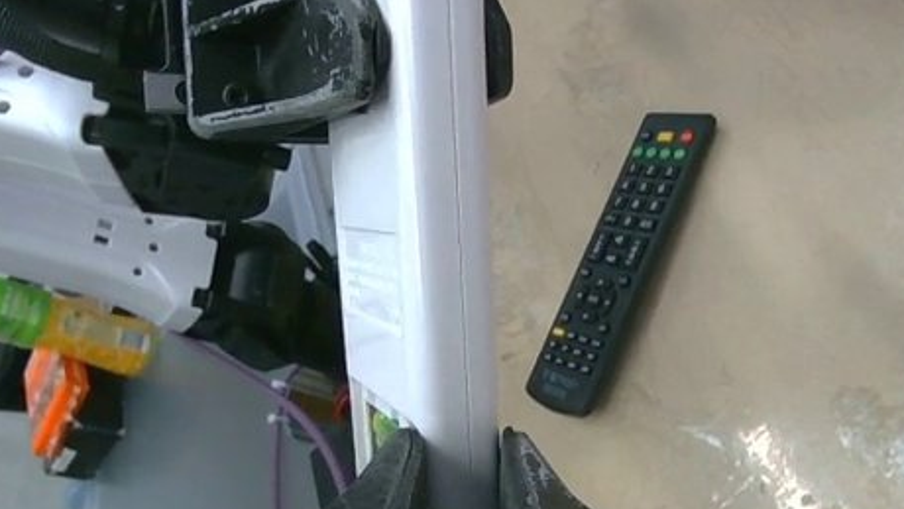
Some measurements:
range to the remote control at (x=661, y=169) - 43.2 cm.
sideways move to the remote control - 10.6 cm to the right.
